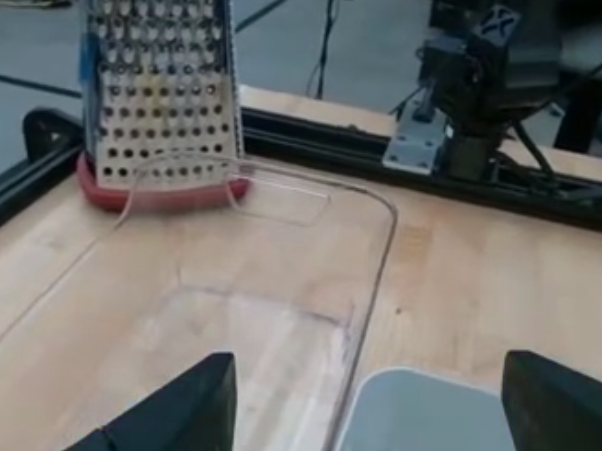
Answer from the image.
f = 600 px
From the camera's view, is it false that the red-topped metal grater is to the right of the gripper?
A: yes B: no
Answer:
A
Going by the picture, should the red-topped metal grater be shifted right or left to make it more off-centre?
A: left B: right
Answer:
A
